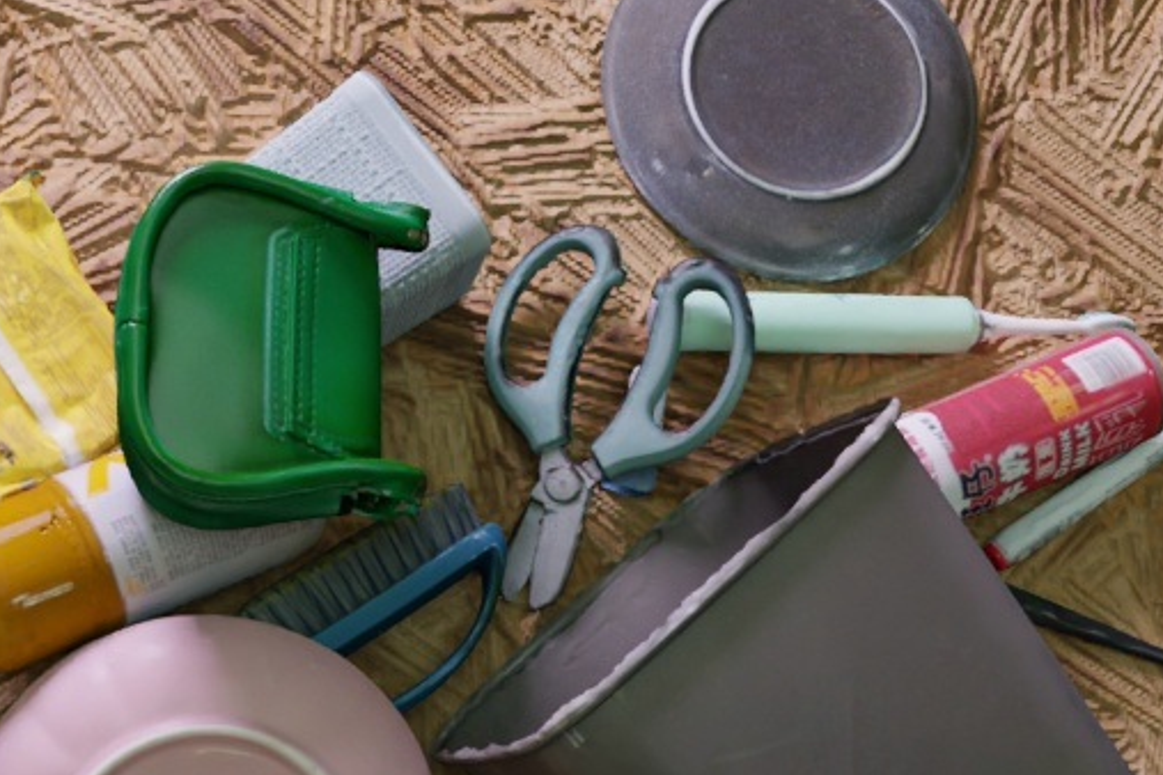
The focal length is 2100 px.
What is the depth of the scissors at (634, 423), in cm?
89.5
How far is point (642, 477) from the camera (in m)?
0.902
